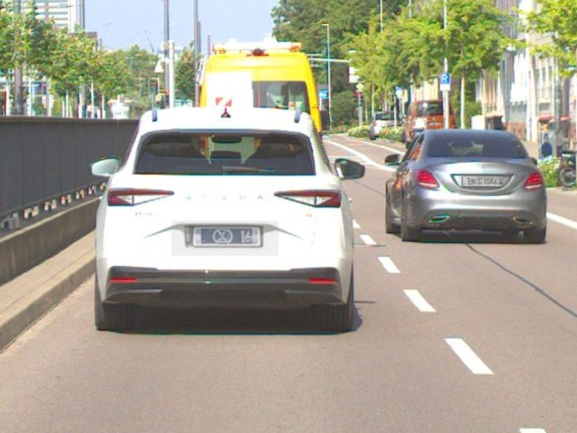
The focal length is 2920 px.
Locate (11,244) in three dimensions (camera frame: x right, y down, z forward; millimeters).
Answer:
(-2209, 220, 23322)

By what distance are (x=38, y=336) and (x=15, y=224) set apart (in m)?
6.25

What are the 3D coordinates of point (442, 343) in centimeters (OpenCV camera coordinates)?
(106, 86, 1995)

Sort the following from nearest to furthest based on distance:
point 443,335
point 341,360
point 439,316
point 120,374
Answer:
point 120,374, point 341,360, point 443,335, point 439,316

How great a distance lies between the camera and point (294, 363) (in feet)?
59.3

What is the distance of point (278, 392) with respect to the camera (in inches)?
637

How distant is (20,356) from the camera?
1829 cm

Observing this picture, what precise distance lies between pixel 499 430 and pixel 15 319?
6104 millimetres

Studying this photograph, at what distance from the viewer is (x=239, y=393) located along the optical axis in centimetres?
1614

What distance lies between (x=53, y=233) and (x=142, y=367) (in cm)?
832

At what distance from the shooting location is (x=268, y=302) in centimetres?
1950

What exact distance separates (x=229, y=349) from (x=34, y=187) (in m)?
7.64

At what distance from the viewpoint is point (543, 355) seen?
18.9 metres

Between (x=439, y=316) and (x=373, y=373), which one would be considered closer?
(x=373, y=373)

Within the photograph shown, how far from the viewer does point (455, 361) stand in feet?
60.5

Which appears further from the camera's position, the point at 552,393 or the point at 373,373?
the point at 373,373

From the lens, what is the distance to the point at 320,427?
14418mm

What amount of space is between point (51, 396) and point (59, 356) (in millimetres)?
2627

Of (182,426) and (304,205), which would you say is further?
(304,205)

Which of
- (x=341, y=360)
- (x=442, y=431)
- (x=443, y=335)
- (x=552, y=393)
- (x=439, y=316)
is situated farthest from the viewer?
(x=439, y=316)

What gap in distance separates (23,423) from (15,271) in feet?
27.3

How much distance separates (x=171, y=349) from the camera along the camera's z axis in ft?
63.3

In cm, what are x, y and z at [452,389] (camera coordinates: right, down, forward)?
(92, 97, 1652)
